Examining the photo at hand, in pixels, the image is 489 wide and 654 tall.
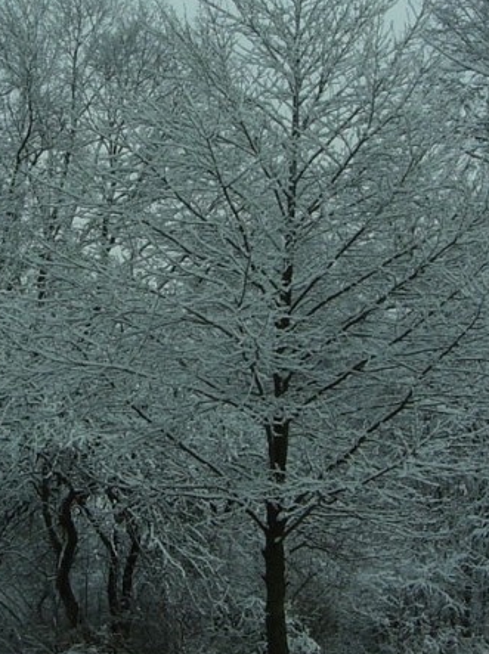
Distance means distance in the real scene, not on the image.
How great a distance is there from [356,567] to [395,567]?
4.87ft

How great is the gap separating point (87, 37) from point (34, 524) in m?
8.90

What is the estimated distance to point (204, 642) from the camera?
13.3 meters

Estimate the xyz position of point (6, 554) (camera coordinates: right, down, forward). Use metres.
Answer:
(-3.42, 3.25, 14.52)

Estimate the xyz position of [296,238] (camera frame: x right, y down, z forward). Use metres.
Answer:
(0.39, -0.69, 7.77)

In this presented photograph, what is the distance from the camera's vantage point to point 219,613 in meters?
13.6

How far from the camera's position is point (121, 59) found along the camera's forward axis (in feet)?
57.3

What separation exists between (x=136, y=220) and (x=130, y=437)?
1680 millimetres

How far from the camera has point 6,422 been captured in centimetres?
1067

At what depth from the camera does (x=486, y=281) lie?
301 inches

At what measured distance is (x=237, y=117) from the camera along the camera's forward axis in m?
7.60

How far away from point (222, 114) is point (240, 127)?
0.56 feet

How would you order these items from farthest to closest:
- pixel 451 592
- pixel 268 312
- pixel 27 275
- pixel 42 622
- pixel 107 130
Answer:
1. pixel 451 592
2. pixel 42 622
3. pixel 27 275
4. pixel 107 130
5. pixel 268 312

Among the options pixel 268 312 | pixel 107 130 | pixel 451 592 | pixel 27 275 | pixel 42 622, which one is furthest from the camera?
pixel 451 592

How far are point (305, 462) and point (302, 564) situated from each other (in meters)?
5.65

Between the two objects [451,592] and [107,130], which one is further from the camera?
[451,592]

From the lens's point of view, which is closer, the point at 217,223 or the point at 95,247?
the point at 217,223

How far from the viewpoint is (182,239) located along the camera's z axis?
7.69m

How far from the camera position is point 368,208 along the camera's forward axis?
7.74 m

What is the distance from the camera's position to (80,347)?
784cm

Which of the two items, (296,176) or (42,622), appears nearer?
(296,176)

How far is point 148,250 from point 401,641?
9574mm

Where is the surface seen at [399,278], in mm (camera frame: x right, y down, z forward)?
(1149, -371, 7575)
